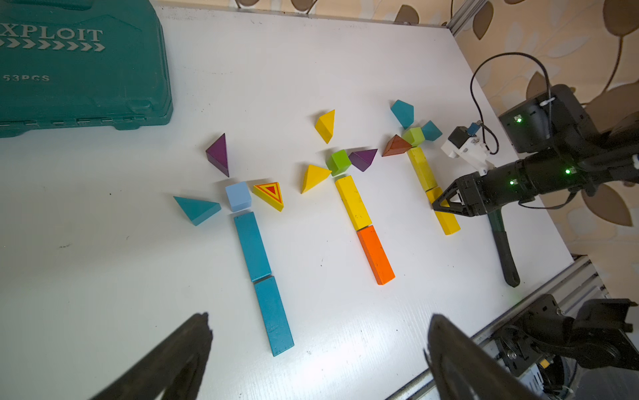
**Give me the side offset to the pale blue cube at (x=238, y=196), measured from the fingertips.**
11.5 centimeters left

**How far is the green cube at (x=339, y=162) from the end effector fingertips?**
31.5 centimeters

**Report the distance the pale blue cube at (x=238, y=196) lies ahead of the fingertips along the gripper's heading.**
22.3 centimeters

